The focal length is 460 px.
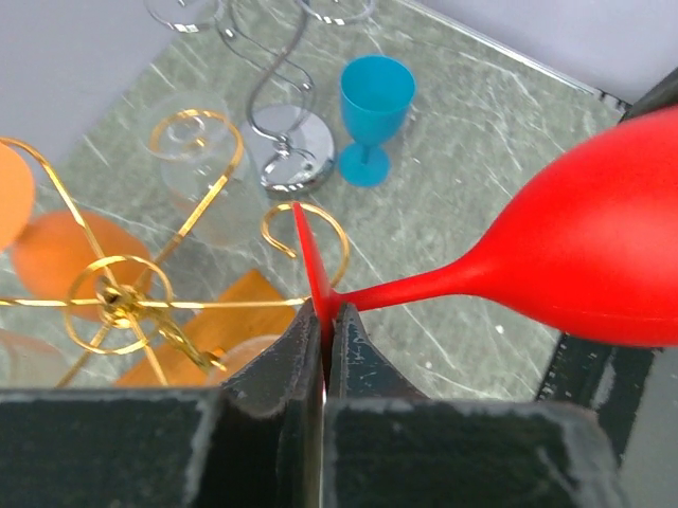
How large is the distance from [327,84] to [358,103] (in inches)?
6.56

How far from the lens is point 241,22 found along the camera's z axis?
29.06 inches

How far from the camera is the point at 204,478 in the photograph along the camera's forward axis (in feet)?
0.114

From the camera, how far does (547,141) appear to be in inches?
27.13

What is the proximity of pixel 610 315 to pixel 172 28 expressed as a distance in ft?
2.432

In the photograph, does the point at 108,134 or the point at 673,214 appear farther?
the point at 108,134

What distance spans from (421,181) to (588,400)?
0.361m

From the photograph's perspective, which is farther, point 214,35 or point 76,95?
point 214,35

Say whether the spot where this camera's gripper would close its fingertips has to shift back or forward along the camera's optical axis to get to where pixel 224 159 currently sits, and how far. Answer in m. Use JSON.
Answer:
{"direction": "forward", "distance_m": 0.146}

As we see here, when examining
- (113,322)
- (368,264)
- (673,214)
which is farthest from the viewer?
(368,264)

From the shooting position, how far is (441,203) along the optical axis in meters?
0.644

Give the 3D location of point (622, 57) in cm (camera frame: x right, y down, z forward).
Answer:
(44.6, -30.9, 70.0)

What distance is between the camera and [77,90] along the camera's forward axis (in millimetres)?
617

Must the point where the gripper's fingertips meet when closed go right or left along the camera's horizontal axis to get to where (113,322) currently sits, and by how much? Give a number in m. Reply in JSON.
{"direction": "left", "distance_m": 0.123}

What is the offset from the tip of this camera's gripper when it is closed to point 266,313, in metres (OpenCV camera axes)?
(-0.086, 0.055, 0.412)

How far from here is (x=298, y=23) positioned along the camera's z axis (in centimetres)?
74.4

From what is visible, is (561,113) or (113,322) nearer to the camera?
(113,322)

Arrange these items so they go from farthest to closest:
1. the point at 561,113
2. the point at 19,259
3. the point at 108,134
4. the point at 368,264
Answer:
the point at 561,113 > the point at 108,134 > the point at 368,264 > the point at 19,259

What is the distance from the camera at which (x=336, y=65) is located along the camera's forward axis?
2.356 ft

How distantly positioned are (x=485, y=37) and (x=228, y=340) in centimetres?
63.3

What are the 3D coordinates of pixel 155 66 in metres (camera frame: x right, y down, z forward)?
(-0.279, -0.286, 0.701)

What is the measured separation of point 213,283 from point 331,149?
0.244 m

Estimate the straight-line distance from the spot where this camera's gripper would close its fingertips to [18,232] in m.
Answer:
0.198

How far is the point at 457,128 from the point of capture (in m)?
0.689

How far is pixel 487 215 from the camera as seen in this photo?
0.641m

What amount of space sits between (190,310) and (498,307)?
39.7 centimetres

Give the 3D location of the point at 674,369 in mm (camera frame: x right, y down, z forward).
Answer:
(437, 151, 575)
